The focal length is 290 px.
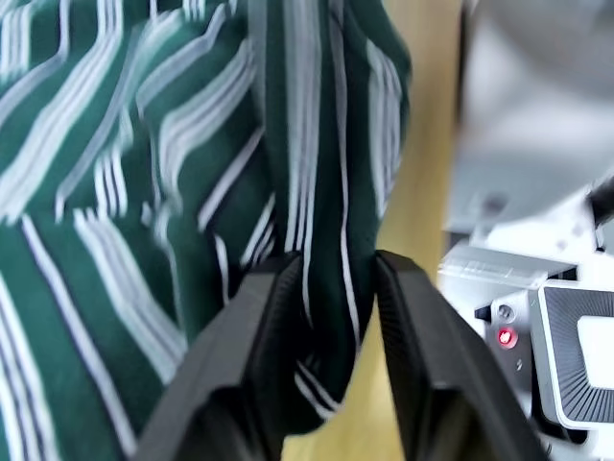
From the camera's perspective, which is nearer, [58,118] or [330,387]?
[330,387]

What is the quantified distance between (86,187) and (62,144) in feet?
0.108

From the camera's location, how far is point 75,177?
0.138 m

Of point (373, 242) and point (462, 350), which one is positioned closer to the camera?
point (462, 350)

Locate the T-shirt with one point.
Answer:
(318,182)

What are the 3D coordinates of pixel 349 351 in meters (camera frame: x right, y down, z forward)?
(0.012, 0.033, 0.091)

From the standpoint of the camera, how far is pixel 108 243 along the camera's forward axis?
11.4 cm

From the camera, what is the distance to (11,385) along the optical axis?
97mm

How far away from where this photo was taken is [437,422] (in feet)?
0.183

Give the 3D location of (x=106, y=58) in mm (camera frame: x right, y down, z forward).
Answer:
(-108, -99, 153)

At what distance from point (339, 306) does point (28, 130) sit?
18.3 centimetres

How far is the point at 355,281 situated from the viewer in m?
0.094

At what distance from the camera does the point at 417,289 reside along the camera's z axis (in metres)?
0.071

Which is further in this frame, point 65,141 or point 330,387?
point 65,141

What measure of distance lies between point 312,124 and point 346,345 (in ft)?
0.255

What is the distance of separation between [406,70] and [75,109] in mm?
165

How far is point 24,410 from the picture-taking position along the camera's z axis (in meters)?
0.097

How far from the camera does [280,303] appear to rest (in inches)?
2.83
